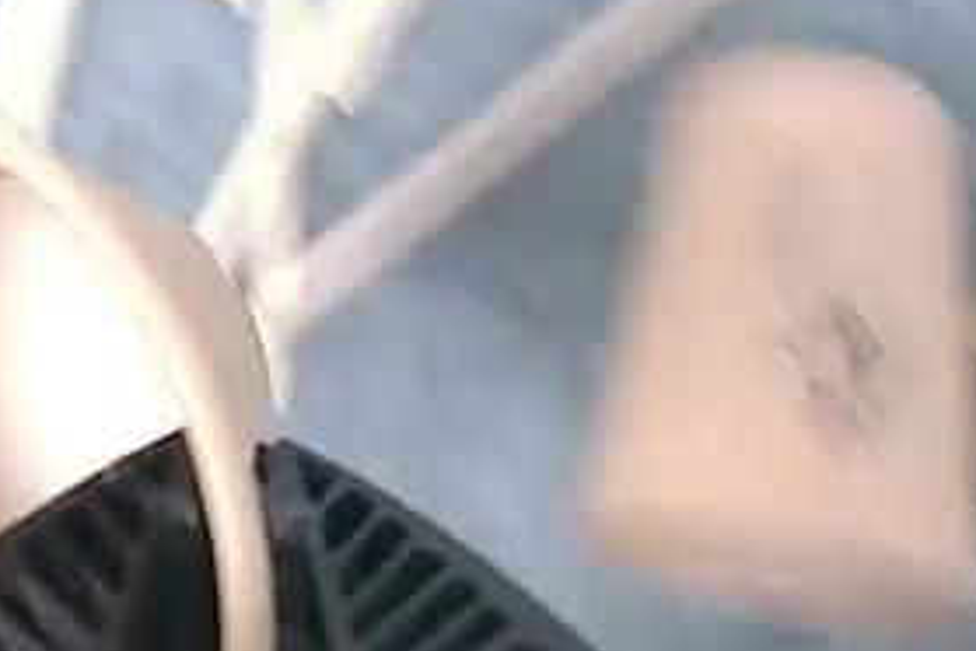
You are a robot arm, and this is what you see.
the brown paper cup at x=781, y=460 width estimate	6.4 cm.
